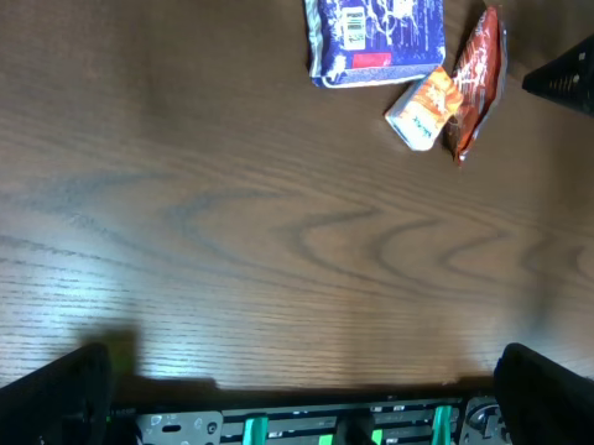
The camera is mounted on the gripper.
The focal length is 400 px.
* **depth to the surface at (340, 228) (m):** 0.419
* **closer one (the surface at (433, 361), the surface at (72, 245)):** surface at (72, 245)
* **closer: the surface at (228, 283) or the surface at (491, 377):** surface at (228, 283)
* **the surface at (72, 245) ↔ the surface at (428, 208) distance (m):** 0.362
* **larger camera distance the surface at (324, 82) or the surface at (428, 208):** surface at (428, 208)
